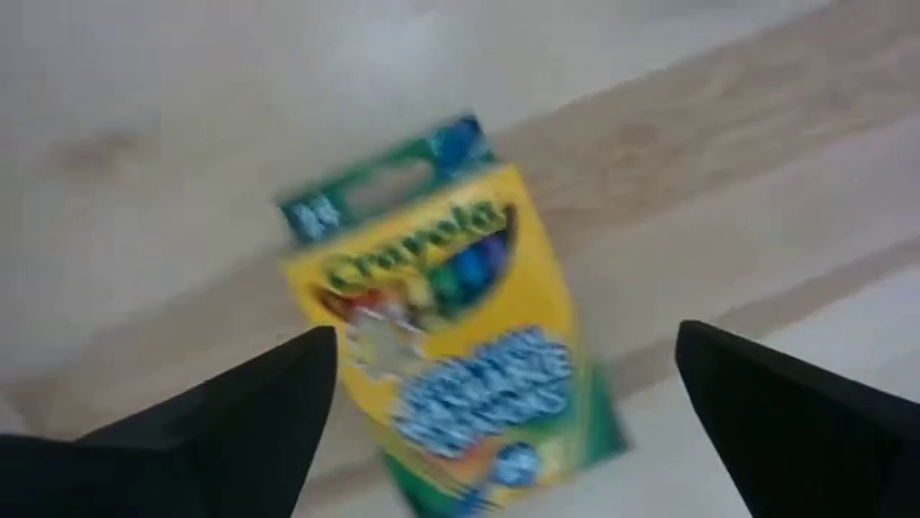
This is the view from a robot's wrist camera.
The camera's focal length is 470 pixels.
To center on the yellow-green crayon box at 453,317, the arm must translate left.
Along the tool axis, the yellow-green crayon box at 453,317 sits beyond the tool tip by 2.8 cm.
